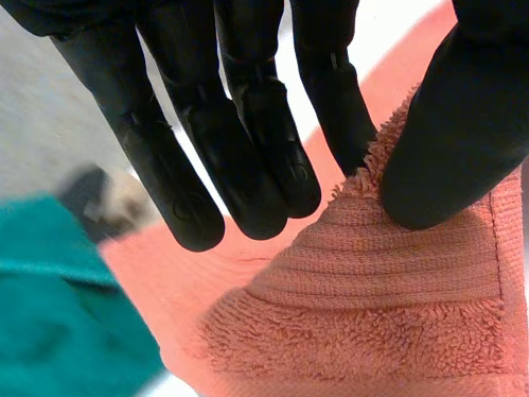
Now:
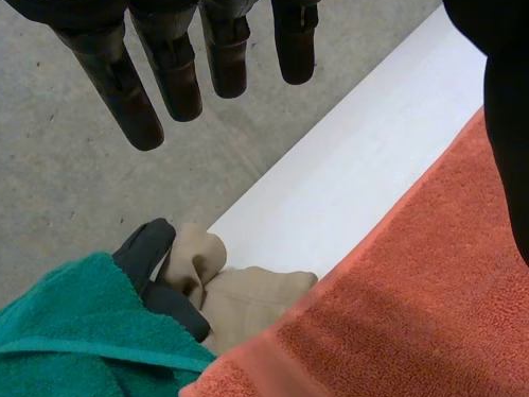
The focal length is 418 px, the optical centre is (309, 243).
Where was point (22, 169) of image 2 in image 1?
out of view
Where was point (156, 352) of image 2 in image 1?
[104, 272]
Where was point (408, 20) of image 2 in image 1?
out of view
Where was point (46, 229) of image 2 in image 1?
out of view
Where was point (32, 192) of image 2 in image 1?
out of view
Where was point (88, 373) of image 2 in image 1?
[52, 286]
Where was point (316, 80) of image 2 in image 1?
hidden
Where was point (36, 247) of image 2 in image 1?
out of view
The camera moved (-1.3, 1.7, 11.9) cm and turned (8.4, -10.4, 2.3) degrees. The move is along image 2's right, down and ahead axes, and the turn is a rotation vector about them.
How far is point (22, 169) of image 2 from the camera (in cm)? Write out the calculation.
In image 1: out of view, so can't triangulate
Depth by eye ≈ 55.0 cm
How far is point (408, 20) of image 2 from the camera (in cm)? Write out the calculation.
In image 1: out of view, so can't triangulate
Depth by eye ≈ 81.8 cm
